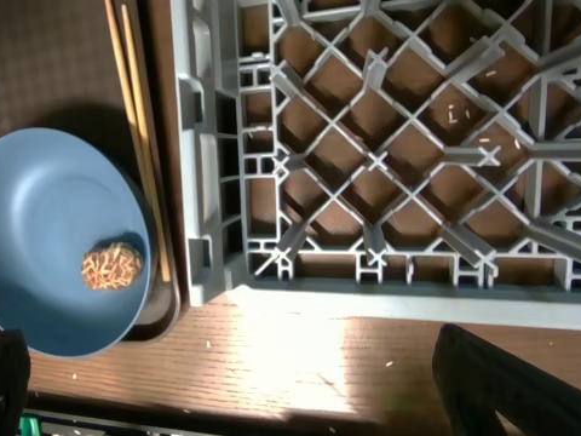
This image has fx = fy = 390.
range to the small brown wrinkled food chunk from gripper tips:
27 cm
